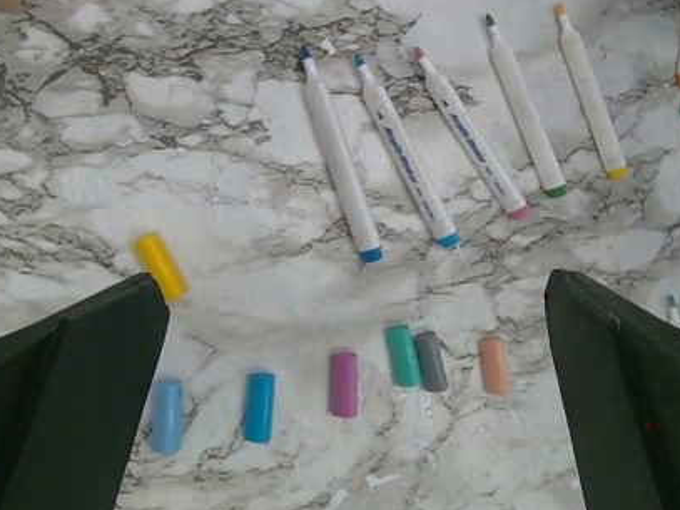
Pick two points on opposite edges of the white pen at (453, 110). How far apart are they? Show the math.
True size ≈ 11.0 cm
Edge pixels: (414, 49), (521, 217)
Size in pixels = √((521 - 414)² + (217 - 49)²) = 199 px
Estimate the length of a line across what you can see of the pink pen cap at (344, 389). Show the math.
True size ≈ 3.1 cm
Edge pixels: (344, 351), (344, 417)
Size in pixels = 417 - 351 = 66 px
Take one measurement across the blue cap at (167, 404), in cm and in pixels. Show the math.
True size ≈ 3.2 cm
Edge pixels: (167, 378), (167, 453)
Size in pixels = 453 - 378 = 75 px
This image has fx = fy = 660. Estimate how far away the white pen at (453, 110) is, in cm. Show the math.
Distance = focal length · true size / size in pixels = 660 · 11.0 / 199 = 36.5 cm
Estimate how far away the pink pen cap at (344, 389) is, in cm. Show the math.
Distance = focal length · true size / size in pixels = 660 · 3.1 / 66 = 31.0 cm
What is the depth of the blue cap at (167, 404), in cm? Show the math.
Distance = focal length · true size / size in pixels = 660 · 3.2 / 75 = 28.2 cm
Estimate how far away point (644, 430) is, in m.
0.096
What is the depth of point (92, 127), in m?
0.286
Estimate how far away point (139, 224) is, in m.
0.292
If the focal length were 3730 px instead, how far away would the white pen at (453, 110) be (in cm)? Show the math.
Distance = focal length · true size / size in pixels = 3730 · 11.0 / 199 = 206.2 cm
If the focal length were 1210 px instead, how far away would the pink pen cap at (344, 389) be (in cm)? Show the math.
Distance = focal length · true size / size in pixels = 1210 · 3.1 / 66 = 56.8 cm
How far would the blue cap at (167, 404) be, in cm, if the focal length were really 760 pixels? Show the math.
Distance = focal length · true size / size in pixels = 760 · 3.2 / 75 = 32.4 cm
